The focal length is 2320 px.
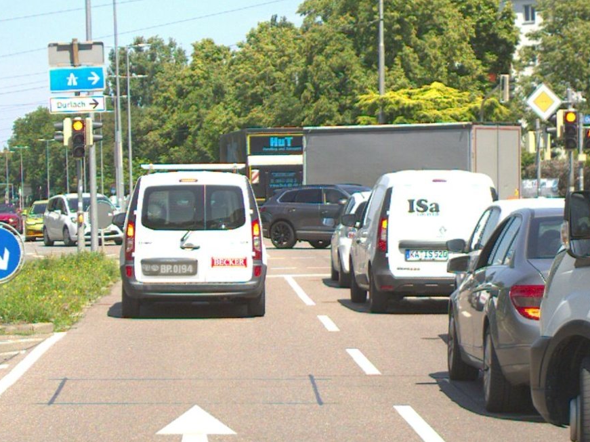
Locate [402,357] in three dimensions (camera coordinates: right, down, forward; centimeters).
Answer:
(99, 126, 2154)

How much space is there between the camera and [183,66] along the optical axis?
49.6 metres

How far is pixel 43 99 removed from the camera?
49077mm

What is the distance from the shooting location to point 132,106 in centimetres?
4941

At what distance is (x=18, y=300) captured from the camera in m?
27.5

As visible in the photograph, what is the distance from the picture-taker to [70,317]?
1015 inches

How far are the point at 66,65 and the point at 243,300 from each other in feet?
73.6

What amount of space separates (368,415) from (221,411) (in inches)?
41.5

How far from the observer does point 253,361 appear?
2110 cm

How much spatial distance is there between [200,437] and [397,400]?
3.12 meters

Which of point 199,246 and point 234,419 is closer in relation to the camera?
point 234,419

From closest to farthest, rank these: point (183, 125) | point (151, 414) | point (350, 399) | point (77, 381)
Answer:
point (151, 414) → point (350, 399) → point (77, 381) → point (183, 125)

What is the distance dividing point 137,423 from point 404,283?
13645mm

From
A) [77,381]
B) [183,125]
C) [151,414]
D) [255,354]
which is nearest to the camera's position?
[151,414]

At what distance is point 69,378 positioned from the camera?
18954 millimetres

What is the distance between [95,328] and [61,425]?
423 inches

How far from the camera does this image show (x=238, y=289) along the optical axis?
27.5 m

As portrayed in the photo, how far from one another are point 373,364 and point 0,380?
3.69 metres

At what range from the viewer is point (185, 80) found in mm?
49668

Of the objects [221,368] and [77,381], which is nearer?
[77,381]

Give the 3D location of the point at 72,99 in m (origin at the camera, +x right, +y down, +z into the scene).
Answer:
(-4.74, -2.59, 49.43)

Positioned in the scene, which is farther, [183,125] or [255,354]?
[183,125]

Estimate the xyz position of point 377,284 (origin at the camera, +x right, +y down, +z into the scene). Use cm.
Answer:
(113, 87, 3175)
